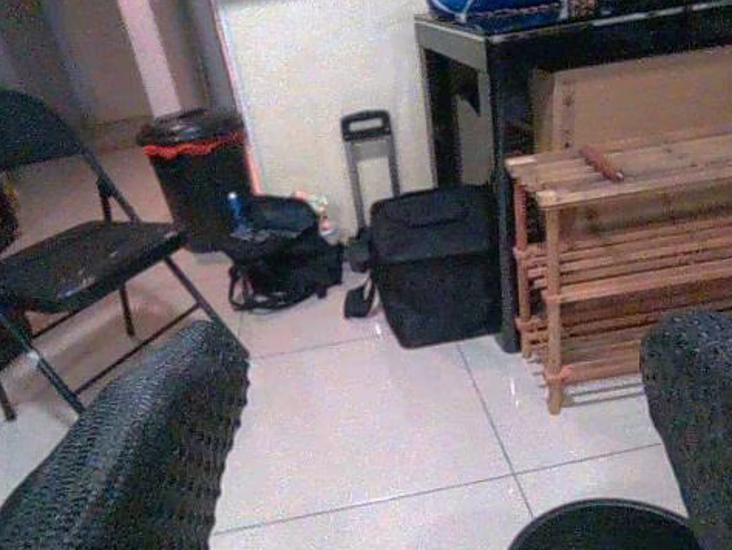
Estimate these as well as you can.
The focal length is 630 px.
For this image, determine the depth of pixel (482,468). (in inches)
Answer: 42.1 inches.
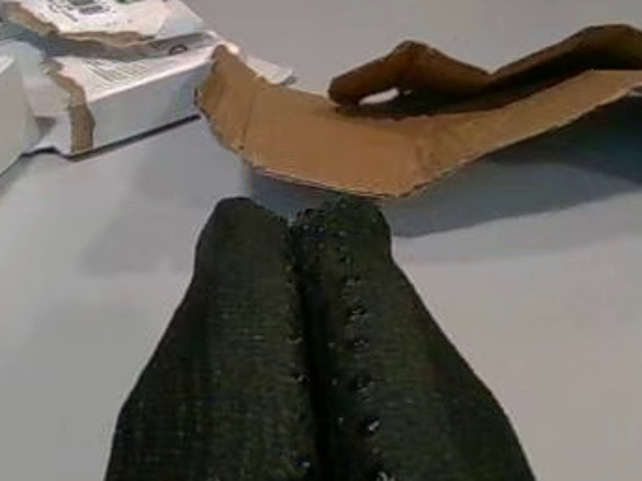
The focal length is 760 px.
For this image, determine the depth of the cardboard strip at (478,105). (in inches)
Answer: 10.0 inches.
